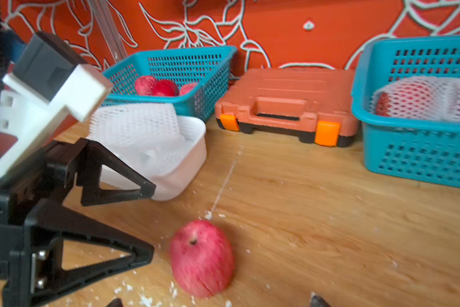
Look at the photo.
> How wide do my fingers need to spread to hold the round red apple at 201,252?
(A) 4 inches (B) 2 inches (C) 1 inch (D) 3 inches
D
> How far back from the lens is the orange tool case at 296,101?
(A) 30 inches (B) 17 inches
B
> How far is the round red apple at 201,252 away from the orange tool case at 296,101?
(A) 13 inches (B) 26 inches
A
